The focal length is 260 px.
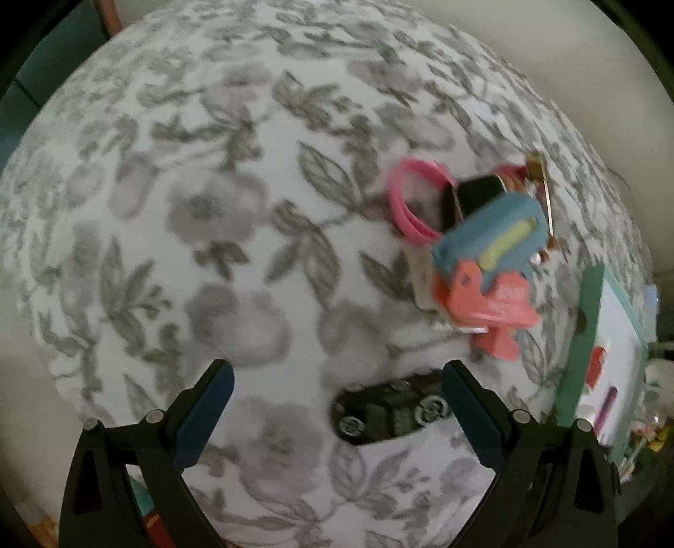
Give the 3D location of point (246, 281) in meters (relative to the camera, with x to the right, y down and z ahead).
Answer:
(-0.051, -0.004, 0.142)

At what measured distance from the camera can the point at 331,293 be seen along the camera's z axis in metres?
0.148

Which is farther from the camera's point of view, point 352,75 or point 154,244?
point 352,75

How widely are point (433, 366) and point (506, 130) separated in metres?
0.246

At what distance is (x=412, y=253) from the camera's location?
0.157 metres

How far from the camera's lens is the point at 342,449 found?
0.137 metres

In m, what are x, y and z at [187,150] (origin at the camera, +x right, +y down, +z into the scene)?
(-0.108, -0.101, 0.146)

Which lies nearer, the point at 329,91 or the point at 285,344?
the point at 285,344

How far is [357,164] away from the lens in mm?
160

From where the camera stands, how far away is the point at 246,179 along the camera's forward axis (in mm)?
149

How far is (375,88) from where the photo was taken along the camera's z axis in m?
0.172

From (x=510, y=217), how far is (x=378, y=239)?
0.080 metres

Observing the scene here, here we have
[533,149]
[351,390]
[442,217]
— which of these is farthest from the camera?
[533,149]

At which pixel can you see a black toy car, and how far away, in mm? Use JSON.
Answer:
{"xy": [392, 409], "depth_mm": 120}

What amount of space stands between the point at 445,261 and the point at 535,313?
71 mm

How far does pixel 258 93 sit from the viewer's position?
15.8 centimetres

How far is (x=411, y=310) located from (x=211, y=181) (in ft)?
0.502

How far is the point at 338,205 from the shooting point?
155mm
